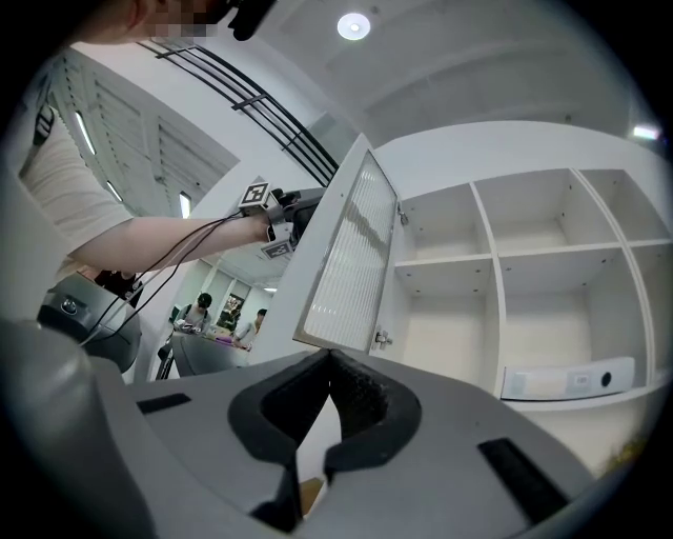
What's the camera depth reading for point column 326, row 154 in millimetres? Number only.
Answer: 2131
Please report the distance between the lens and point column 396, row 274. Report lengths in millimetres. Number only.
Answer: 478
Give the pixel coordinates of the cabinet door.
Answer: column 348, row 258
